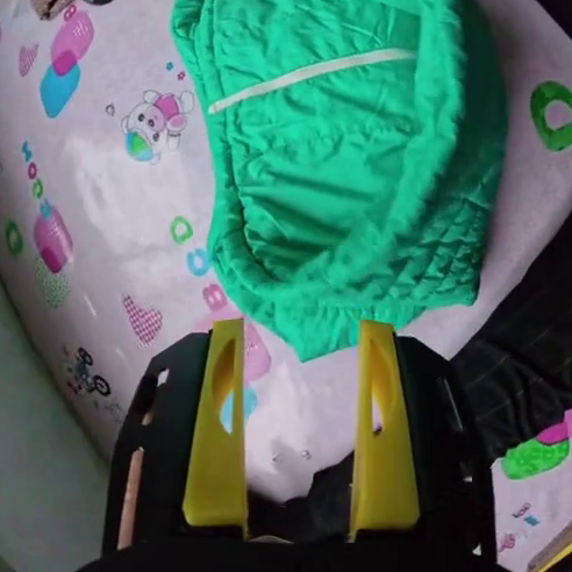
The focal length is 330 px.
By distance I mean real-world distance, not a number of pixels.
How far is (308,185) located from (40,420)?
0.71 m

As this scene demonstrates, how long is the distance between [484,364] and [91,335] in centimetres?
61.3

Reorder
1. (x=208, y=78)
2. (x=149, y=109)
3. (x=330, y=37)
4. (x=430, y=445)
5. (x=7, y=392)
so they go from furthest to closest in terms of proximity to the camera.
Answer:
(x=7, y=392) → (x=149, y=109) → (x=208, y=78) → (x=330, y=37) → (x=430, y=445)

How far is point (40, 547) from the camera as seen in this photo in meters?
0.39

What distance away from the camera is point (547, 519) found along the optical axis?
1.189ft

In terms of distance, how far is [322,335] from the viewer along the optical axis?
356mm

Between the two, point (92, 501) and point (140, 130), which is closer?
point (140, 130)

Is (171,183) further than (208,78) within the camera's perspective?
Yes

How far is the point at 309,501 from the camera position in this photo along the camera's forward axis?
43.9 centimetres

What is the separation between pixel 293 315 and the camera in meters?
0.36

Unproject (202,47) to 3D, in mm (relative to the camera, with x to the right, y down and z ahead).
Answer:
(-85, -250, 286)

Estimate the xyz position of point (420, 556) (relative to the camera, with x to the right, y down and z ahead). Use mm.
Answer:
(24, 48, 42)

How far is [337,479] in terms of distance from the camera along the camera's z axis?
0.41 meters

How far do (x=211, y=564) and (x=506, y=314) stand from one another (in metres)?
0.34

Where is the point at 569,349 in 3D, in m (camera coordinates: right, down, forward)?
(0.252, 0.047, 0.219)

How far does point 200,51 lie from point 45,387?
718mm

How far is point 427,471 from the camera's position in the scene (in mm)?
64

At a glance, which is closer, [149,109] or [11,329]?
[149,109]

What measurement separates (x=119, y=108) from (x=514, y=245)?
542 mm

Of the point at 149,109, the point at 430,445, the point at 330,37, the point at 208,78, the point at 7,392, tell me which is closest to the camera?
the point at 430,445

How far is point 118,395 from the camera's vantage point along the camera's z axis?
557mm

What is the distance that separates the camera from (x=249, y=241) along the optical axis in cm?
32.2

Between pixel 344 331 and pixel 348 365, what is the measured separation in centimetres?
7.8
